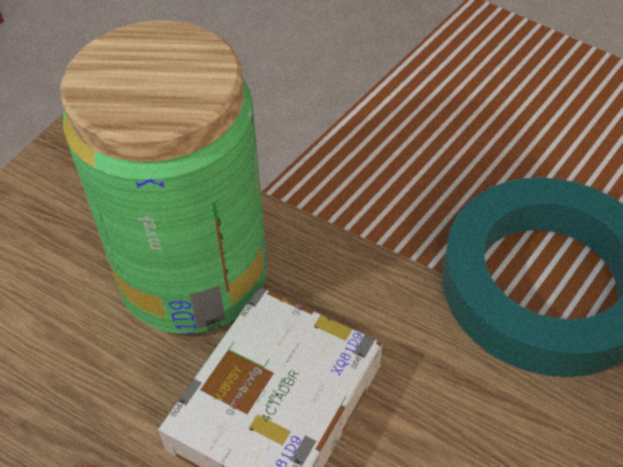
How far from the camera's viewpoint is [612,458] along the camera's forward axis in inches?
15.60

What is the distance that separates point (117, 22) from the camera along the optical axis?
2.00m

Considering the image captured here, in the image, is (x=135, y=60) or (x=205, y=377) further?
(x=205, y=377)

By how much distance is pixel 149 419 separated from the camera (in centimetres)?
41.1

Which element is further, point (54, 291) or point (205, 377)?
point (54, 291)

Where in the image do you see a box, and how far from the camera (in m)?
[273,389], 0.393 m

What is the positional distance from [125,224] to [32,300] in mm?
121

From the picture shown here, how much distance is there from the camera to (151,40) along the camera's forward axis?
0.36 metres

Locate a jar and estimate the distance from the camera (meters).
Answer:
(169, 170), 0.340 meters

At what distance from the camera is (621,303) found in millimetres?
422

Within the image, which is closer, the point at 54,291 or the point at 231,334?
the point at 231,334

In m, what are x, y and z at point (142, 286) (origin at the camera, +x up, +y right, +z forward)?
(-0.026, -0.083, 0.406)

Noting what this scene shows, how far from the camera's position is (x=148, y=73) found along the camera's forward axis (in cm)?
35.0

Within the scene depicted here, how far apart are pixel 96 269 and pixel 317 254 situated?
12.5cm

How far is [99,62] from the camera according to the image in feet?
1.16

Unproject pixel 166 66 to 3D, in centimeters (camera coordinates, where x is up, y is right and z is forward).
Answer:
(7.1, -6.1, 35.2)

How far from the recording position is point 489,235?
0.46 meters

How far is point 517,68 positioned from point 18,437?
394 mm

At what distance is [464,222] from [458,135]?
98mm
